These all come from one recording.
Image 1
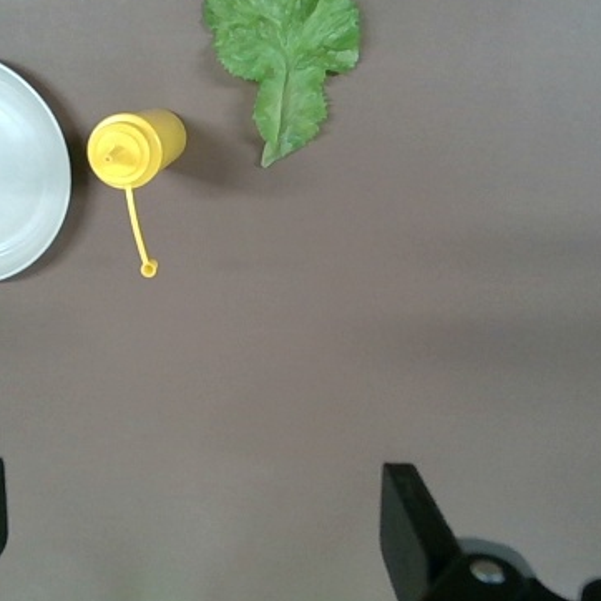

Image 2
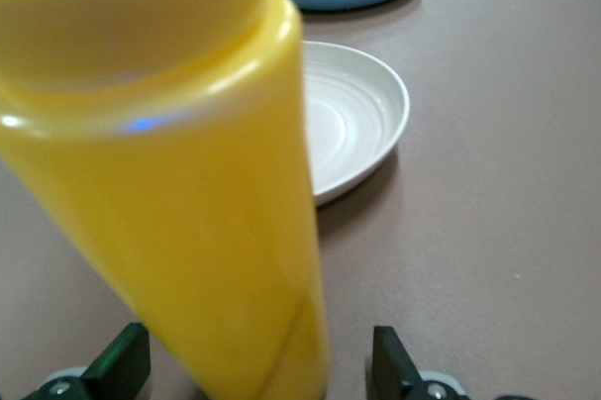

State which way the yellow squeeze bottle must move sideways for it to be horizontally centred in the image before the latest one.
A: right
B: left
A
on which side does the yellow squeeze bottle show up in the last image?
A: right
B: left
B
